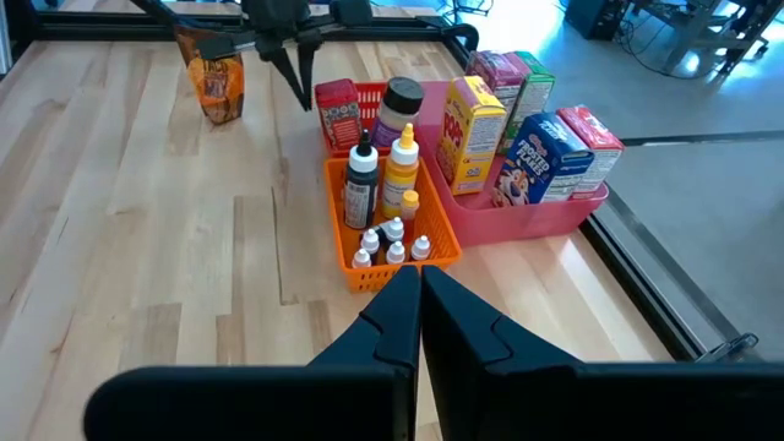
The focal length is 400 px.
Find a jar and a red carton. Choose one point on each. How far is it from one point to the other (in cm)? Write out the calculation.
Jar: at (398, 109), depth ≈ 44.2 cm
Red carton: at (597, 136), depth ≈ 40.2 cm
Difference across the image ≈ 20.4 cm
Depth difference = 44.2 - 40.2 = 4.0 cm
Total distance = √(difference across the image² + depth difference²) = √(20.4² + 4.0²) = 20.8 cm
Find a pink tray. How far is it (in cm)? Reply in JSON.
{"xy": [485, 224], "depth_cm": 42.2}
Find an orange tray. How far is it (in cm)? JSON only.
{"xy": [365, 279], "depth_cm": 37.1}
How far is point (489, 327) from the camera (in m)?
0.070
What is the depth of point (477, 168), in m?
0.474
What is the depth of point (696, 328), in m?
1.383
